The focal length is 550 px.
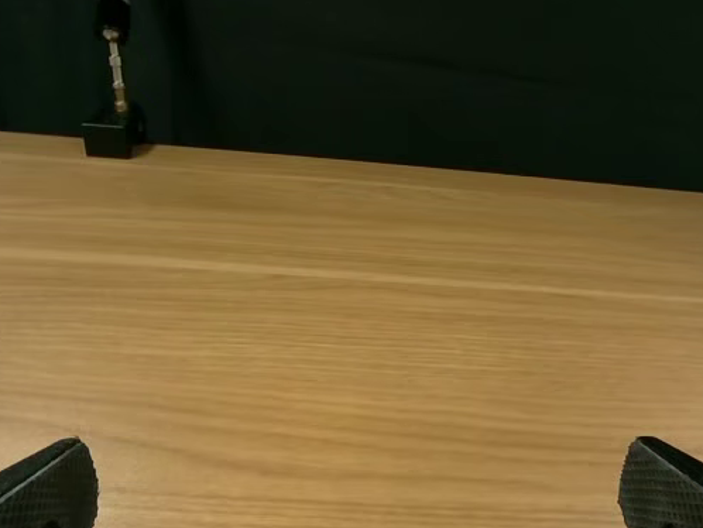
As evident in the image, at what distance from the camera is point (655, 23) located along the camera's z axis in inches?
23.86

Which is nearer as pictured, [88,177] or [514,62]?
[88,177]

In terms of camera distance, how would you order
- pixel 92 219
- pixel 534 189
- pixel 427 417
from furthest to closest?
pixel 534 189 > pixel 92 219 > pixel 427 417

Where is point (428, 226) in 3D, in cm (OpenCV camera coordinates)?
(7.0, -3.4, 49.9)

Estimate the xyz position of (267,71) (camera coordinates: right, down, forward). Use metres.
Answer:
(-0.101, -0.232, 0.661)

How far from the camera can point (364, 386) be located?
32.3cm

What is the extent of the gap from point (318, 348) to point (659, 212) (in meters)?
0.43

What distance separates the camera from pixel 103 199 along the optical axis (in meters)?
0.49

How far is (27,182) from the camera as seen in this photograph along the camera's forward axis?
0.50m

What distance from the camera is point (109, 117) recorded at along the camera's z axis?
1.875ft

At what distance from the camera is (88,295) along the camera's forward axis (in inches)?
14.68

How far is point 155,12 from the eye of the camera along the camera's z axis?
63.6 cm

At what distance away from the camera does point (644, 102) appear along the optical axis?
0.65 m

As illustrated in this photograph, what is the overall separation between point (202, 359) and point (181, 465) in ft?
0.25

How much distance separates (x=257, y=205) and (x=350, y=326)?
0.613 feet

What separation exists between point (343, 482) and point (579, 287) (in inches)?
10.53

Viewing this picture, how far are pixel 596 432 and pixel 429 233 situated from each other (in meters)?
0.23

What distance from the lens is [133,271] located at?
15.76 inches

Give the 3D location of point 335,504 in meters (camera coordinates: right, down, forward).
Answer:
(-0.008, 0.113, 0.256)

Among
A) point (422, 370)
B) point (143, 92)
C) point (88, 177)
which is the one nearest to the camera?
point (422, 370)

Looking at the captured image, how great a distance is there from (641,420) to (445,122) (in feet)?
1.47

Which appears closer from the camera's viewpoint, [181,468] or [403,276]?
[181,468]

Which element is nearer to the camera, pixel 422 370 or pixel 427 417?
pixel 427 417
